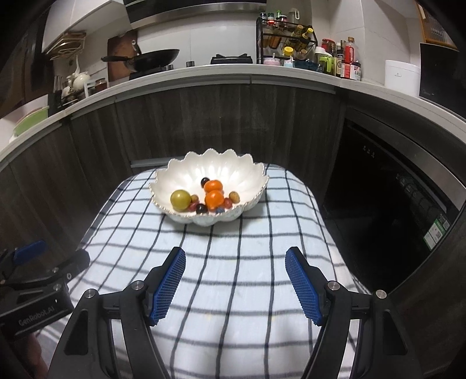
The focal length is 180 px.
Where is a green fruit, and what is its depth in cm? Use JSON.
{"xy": [180, 199], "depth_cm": 38.4}
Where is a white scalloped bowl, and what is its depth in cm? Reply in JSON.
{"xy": [238, 174], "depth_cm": 50.1}
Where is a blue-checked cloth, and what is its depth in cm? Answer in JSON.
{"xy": [235, 320], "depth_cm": 22.3}
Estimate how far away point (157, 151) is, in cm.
74.7
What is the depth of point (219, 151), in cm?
75.7
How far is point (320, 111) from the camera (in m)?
0.621
